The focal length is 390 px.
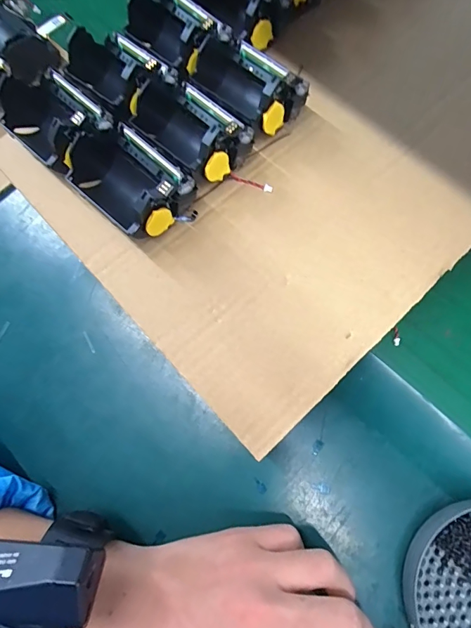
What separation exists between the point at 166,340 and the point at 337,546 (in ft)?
0.589

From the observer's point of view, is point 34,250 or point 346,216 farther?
point 34,250

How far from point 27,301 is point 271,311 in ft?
0.658

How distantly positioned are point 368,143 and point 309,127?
0.149ft

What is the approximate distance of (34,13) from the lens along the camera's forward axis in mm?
357

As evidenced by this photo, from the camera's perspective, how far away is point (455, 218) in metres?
0.274

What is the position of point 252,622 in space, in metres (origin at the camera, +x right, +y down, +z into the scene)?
(0.009, 0.155, 0.197)

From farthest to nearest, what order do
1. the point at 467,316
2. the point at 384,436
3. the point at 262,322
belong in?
the point at 467,316 → the point at 384,436 → the point at 262,322

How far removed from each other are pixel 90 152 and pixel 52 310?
127 millimetres

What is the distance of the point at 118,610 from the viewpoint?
0.206 m

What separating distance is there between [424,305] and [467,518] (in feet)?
0.491

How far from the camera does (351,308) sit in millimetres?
255

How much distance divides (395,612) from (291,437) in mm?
124

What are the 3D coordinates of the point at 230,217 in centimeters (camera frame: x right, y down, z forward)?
(-0.3, -6.7, 27.3)

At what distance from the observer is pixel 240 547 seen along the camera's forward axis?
0.231m

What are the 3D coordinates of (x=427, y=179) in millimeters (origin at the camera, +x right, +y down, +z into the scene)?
(138, -97, 282)

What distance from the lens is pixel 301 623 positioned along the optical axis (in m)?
0.204

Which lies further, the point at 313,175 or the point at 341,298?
the point at 313,175

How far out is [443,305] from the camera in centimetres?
31.0

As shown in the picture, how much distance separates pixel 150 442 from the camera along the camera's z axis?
284 millimetres

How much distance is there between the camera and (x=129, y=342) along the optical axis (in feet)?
0.992

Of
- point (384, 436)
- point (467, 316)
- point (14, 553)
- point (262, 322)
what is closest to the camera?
point (14, 553)

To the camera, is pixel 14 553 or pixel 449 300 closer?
pixel 14 553
